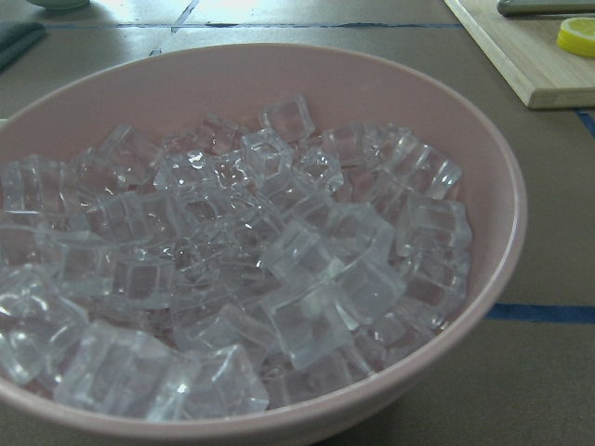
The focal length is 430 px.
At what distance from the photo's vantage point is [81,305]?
0.474ft

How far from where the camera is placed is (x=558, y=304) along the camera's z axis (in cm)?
21.9

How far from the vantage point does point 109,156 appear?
209 mm

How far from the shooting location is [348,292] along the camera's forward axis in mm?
147

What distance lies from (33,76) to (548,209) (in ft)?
1.562

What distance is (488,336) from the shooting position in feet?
0.681

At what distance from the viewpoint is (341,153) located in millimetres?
219

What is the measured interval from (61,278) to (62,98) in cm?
10.0

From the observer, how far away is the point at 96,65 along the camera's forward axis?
0.449 metres

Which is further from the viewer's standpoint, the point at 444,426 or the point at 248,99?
the point at 248,99

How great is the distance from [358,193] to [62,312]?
13.6cm

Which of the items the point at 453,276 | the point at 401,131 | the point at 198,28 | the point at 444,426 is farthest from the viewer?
the point at 198,28

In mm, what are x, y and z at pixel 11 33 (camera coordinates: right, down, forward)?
(-317, -213, 475)

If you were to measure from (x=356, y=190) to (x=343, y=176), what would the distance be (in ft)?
0.037

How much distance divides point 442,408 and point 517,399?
0.033 meters

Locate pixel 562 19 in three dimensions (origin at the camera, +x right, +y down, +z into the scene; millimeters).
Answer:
(279, -218, 452)

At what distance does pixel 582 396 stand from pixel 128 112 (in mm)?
249

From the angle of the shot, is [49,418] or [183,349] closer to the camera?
[49,418]

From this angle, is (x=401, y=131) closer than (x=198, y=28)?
Yes

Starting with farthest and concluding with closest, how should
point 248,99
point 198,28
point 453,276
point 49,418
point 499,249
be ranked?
1. point 198,28
2. point 248,99
3. point 453,276
4. point 499,249
5. point 49,418

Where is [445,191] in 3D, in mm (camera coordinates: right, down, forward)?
(63, -14, 183)

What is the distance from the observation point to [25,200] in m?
0.172

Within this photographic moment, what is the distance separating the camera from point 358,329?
5.59 inches
